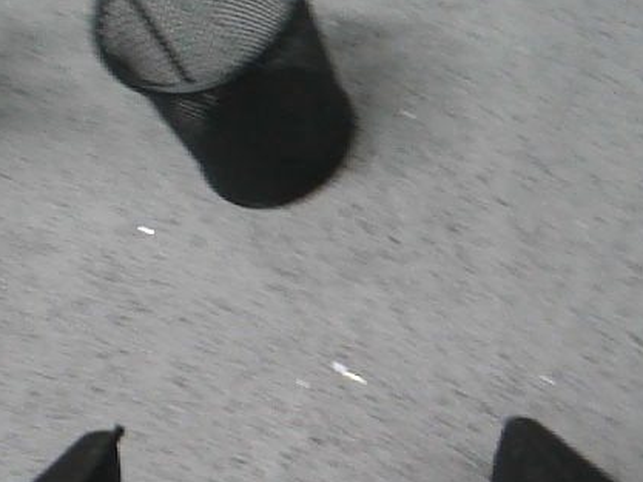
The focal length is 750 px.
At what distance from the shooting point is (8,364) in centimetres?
35.7

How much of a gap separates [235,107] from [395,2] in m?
0.149

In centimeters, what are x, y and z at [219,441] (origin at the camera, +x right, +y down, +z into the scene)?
(-4.3, 8.4, 31.4)

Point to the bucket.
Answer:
[225, 63]

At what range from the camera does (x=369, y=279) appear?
1.088 ft

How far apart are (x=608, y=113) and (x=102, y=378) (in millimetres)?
256

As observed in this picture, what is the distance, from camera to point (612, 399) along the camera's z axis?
0.284 metres

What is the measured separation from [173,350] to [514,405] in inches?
5.92

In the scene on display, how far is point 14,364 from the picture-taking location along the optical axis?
0.357m

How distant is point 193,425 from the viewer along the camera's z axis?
32.0cm

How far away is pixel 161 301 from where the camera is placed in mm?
353

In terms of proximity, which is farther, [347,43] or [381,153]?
[347,43]

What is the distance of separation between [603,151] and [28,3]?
35.0cm

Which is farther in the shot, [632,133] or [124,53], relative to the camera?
[632,133]

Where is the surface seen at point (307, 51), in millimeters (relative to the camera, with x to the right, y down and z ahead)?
(-5, -74, 299)

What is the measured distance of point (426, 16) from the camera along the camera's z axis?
0.391 metres

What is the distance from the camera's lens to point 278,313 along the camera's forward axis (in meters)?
0.335

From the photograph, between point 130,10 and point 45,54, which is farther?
point 45,54
